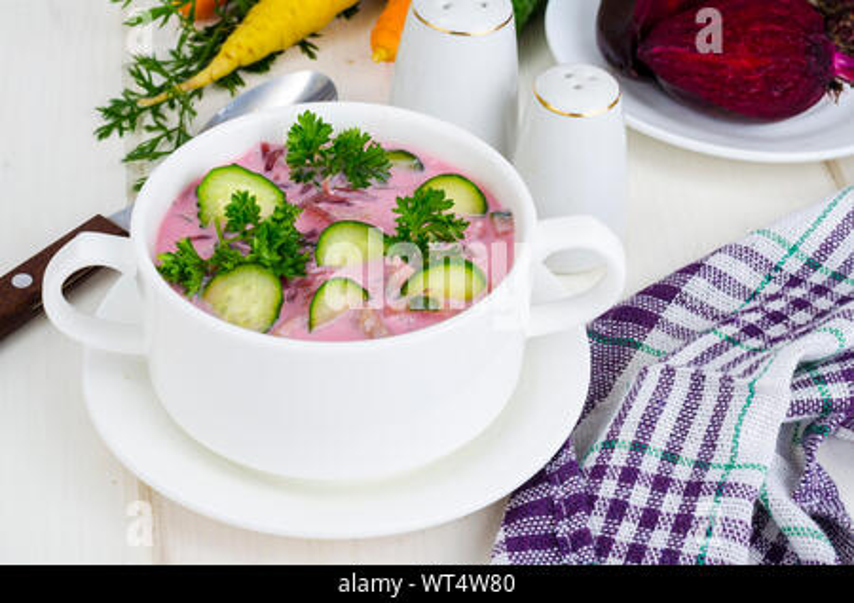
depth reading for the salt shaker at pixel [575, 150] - 0.638 m
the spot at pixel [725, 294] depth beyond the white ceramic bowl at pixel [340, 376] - 0.130 m
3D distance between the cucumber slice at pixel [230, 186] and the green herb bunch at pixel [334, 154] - 0.037 m
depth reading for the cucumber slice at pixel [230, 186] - 0.568 m
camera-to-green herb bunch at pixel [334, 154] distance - 0.582 m
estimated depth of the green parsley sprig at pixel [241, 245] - 0.556 m
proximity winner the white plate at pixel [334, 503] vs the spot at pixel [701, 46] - the white plate at pixel [334, 503]
